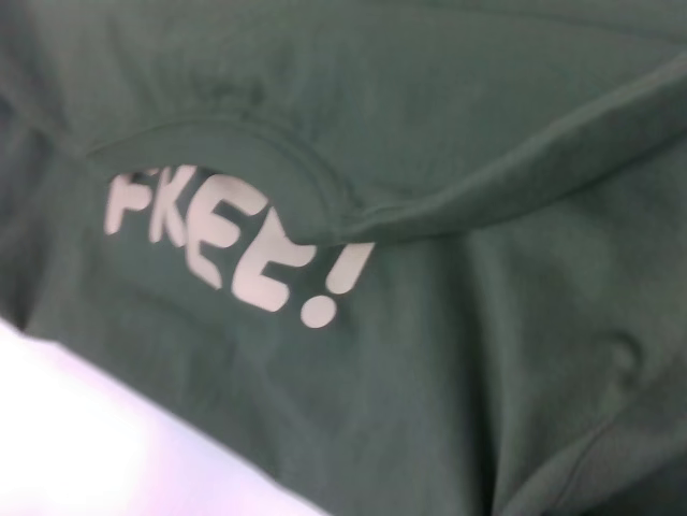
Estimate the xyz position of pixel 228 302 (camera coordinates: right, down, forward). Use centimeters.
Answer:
(-5.7, 2.0, 30.7)

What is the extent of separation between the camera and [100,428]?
1.120 ft

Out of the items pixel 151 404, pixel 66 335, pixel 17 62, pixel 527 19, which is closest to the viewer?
pixel 527 19

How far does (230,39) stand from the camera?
323 millimetres

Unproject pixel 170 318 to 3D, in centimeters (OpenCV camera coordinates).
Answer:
(-9.1, 3.0, 33.1)

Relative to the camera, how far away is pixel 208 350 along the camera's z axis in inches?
12.26

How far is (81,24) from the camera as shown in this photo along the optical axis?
1.317ft

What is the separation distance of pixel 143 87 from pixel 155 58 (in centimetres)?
1.8

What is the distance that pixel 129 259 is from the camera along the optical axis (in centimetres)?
35.6

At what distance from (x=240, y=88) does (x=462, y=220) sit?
139mm

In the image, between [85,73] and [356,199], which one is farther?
[85,73]

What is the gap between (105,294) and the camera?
36.6cm

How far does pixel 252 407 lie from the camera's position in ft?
0.947

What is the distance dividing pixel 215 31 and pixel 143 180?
0.088 meters

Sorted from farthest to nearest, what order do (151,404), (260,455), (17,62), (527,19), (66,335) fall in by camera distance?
(17,62) > (66,335) > (151,404) > (260,455) > (527,19)

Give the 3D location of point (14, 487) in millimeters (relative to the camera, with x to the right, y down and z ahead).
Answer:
(-192, 131, 376)

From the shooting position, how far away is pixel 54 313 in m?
0.383

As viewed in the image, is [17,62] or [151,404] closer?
[151,404]

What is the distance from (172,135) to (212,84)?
0.122 feet

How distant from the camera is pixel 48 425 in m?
0.367

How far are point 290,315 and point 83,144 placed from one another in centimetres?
19.6

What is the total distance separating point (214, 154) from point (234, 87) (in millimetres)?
34

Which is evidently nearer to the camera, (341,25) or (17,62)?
(341,25)
